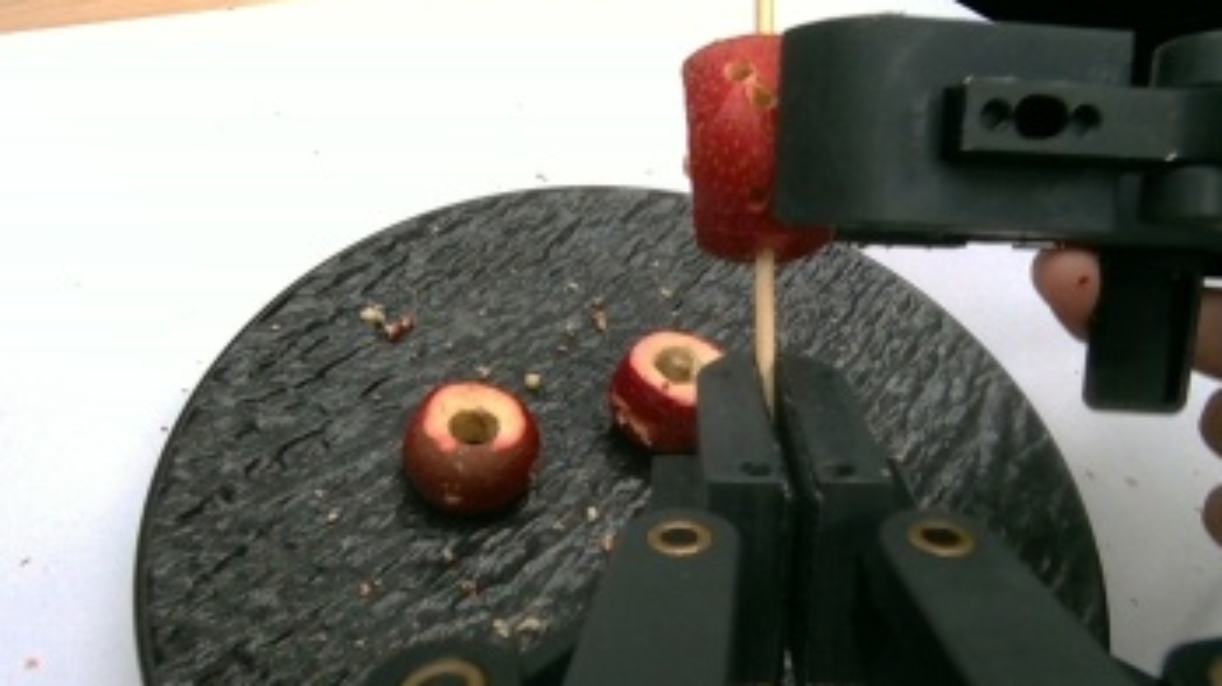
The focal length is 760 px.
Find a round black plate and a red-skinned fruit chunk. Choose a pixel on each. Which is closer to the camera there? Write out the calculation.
Round black plate: pixel (302, 572), depth ≈ 15.0 cm
Red-skinned fruit chunk: pixel (730, 71), depth ≈ 8.7 cm
Depths: 8.7 < 15.0
Answer: red-skinned fruit chunk
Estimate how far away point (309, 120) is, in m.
0.28
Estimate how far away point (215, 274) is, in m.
0.22
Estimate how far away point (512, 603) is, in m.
0.16
